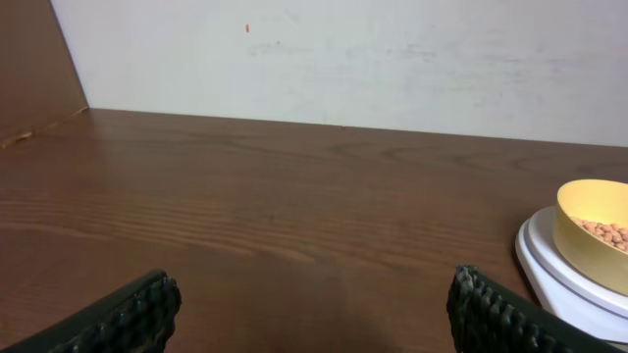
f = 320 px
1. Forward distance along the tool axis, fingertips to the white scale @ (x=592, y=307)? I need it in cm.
Around 11.4 cm
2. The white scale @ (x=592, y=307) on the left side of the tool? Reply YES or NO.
NO
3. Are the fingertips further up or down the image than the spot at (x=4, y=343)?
Up
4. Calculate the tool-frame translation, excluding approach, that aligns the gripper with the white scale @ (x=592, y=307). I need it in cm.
Right 22.4 cm / down 13.6 cm
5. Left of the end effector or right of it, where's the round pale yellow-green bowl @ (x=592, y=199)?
Right
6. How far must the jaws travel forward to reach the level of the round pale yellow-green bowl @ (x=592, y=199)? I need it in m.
Around 0.197 m
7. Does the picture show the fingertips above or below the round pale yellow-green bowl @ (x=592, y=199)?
Below
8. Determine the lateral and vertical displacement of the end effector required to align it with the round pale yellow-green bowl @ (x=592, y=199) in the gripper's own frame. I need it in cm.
Right 26.9 cm / down 8.3 cm
